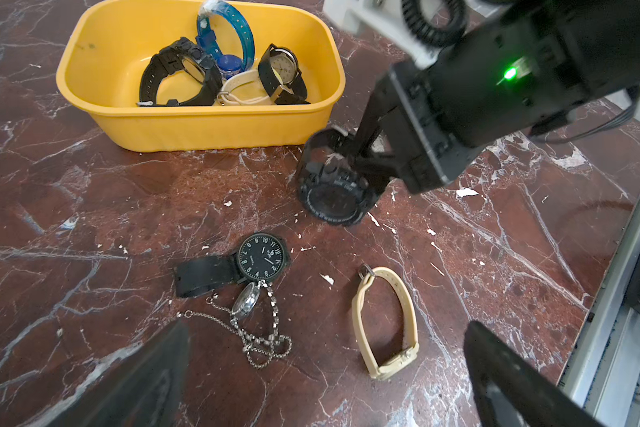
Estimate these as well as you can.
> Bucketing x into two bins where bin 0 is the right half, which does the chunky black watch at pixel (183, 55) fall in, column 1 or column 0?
Column 1.
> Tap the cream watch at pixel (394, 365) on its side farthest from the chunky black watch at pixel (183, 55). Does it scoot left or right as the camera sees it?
Left.
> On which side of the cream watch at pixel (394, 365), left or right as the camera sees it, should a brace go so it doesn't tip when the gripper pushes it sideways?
Right.
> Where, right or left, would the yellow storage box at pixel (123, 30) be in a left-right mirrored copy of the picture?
Right.
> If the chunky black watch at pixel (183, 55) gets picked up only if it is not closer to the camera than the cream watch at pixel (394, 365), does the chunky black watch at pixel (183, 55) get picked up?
Yes.
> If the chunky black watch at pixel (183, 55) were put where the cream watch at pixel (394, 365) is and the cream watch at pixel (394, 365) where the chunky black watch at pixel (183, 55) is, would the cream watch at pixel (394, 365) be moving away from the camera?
Yes.
